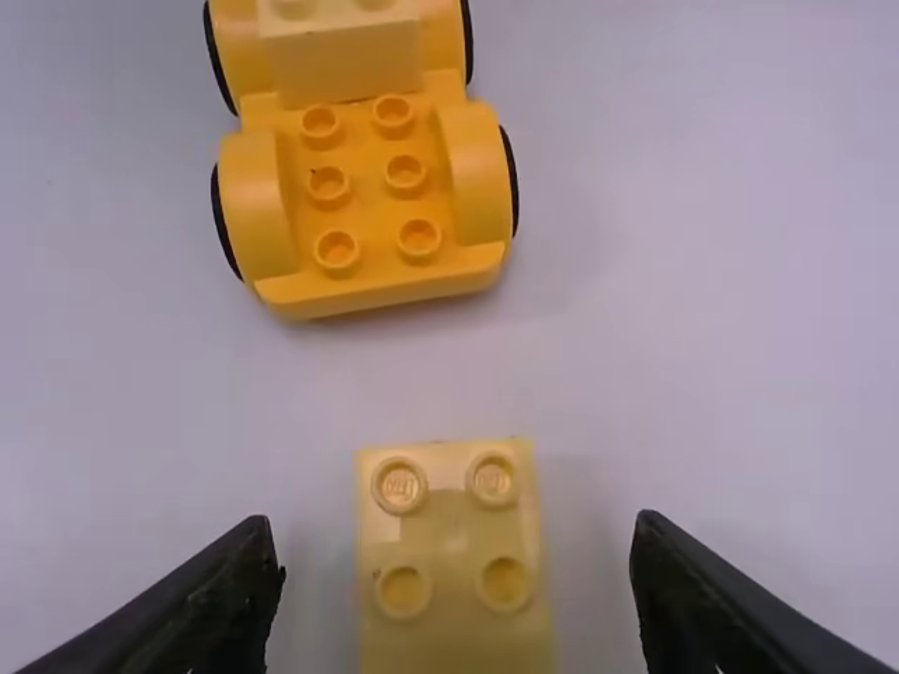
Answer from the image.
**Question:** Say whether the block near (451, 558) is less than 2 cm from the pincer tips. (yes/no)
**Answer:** yes

